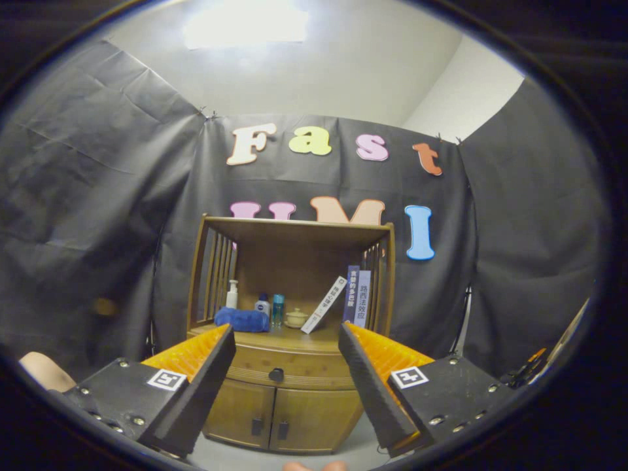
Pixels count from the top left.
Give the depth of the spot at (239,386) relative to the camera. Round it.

Around 40 cm

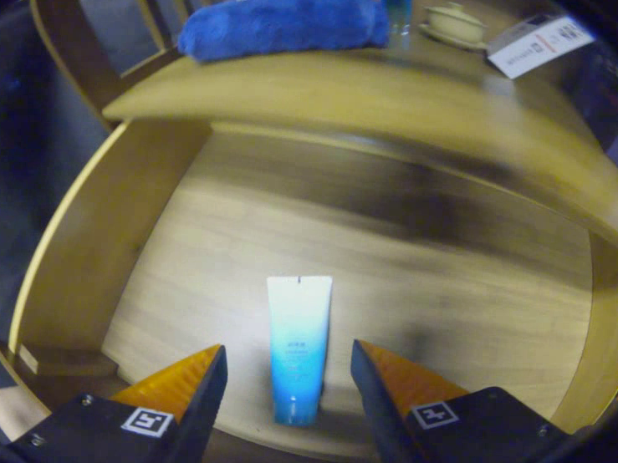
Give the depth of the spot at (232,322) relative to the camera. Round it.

Around 20 cm

